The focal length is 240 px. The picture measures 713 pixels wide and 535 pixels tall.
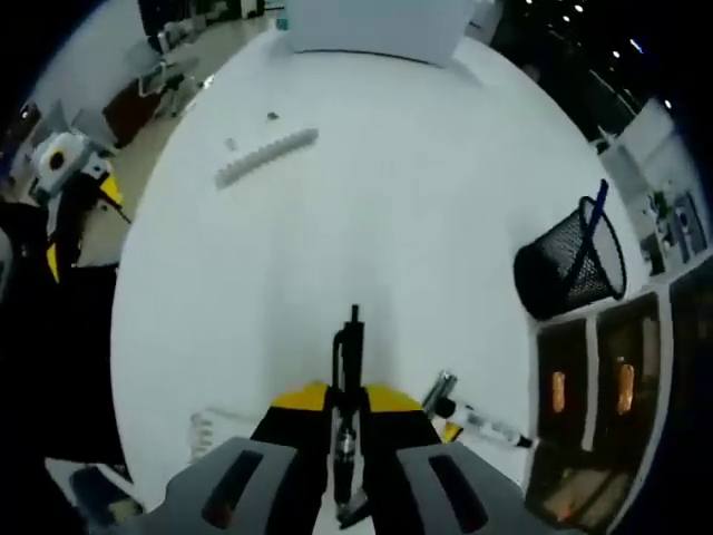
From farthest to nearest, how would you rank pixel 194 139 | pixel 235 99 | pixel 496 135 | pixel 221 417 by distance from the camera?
1. pixel 496 135
2. pixel 235 99
3. pixel 194 139
4. pixel 221 417

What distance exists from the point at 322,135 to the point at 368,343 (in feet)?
0.687

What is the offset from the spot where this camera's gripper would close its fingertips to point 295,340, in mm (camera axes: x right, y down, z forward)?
(-49, -11, 27)

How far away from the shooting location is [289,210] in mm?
186

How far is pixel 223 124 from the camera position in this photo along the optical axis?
0.722 feet

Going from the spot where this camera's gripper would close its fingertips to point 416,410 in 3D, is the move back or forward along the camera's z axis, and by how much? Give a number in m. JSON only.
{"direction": "back", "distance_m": 0.044}

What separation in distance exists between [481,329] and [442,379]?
0.176ft

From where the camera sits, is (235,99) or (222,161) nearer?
(222,161)

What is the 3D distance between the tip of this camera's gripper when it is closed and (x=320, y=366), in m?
0.040

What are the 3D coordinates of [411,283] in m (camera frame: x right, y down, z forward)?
(0.046, 0.006, 0.175)

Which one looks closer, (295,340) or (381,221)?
(295,340)

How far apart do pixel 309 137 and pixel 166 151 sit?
0.198 meters

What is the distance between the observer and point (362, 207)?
0.192 metres

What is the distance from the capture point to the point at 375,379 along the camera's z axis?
0.496 ft

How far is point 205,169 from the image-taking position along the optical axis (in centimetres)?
19.5

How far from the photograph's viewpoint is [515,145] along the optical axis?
264 millimetres

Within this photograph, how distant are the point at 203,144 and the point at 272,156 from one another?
0.106m

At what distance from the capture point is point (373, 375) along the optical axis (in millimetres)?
152

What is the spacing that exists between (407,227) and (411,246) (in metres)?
0.017

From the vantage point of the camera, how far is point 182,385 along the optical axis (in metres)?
0.133

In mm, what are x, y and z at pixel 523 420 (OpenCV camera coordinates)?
(159, 133, 142)

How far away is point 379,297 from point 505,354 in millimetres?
124

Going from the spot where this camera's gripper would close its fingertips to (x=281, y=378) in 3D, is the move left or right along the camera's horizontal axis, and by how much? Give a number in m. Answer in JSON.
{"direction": "left", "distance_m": 0.058}

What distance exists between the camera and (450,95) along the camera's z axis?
11.35 inches

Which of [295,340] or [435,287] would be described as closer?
[295,340]

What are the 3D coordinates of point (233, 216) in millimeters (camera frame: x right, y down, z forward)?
(-100, -51, 180)

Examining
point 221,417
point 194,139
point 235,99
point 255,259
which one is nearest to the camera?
point 221,417
